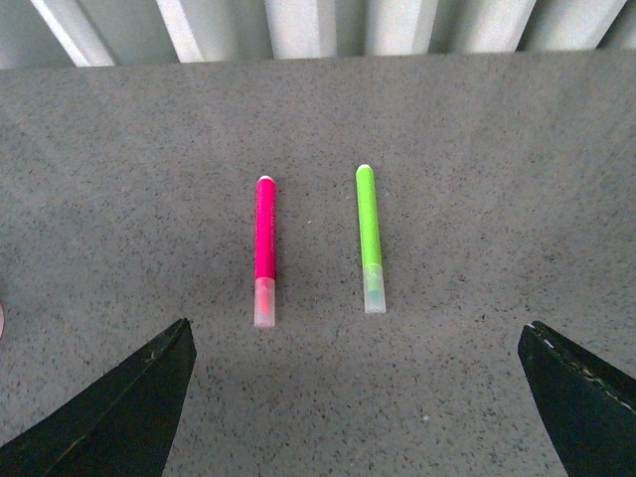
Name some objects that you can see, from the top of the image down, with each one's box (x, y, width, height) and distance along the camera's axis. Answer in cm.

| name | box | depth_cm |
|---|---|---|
| green marker | [356, 164, 30, 149] | 29.2 |
| pink marker | [254, 176, 22, 152] | 32.6 |

